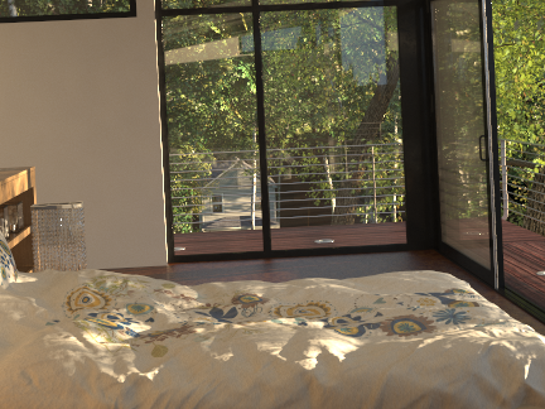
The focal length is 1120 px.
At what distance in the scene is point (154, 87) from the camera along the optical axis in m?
8.76

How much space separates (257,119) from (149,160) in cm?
93

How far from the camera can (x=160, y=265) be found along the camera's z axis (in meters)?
8.90

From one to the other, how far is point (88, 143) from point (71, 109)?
30cm

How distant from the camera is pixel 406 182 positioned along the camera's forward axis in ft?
29.7

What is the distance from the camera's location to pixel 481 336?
3285 millimetres

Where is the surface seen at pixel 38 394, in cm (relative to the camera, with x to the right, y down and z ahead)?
(-63, 51, 303)

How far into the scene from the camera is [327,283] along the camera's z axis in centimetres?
430

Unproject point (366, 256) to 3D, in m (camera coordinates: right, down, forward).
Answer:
(0.74, 0.41, 8.90)

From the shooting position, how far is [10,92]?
342 inches

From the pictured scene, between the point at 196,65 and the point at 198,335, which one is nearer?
the point at 198,335

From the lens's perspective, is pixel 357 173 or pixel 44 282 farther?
pixel 357 173

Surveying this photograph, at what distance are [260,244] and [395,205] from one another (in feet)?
3.73

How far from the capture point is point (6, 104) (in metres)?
8.70

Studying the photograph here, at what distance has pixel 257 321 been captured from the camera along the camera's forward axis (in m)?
3.65

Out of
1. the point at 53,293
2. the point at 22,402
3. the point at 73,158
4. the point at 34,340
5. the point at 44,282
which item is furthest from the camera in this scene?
the point at 73,158

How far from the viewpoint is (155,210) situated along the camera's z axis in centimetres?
886

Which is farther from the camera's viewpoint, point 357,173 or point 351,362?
point 357,173

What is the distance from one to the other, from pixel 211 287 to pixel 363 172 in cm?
486

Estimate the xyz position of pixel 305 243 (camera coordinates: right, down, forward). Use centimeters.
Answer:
(27, 30, 907)

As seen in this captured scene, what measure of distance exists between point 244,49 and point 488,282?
2.81 metres

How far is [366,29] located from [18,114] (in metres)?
2.86

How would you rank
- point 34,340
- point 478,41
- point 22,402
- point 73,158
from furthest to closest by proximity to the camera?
point 73,158
point 478,41
point 34,340
point 22,402
